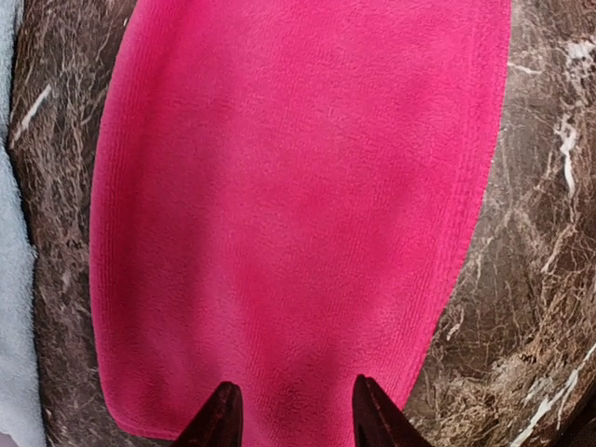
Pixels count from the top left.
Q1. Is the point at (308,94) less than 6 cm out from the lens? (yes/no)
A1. No.

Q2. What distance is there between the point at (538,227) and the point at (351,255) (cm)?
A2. I get 7.9 cm.

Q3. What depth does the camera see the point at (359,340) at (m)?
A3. The depth is 0.105 m.

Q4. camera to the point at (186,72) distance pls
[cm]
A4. Estimated at 9.9 cm.

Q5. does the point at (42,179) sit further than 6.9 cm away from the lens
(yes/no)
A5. Yes.

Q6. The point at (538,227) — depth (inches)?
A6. It's roughly 3.9 in from the lens.

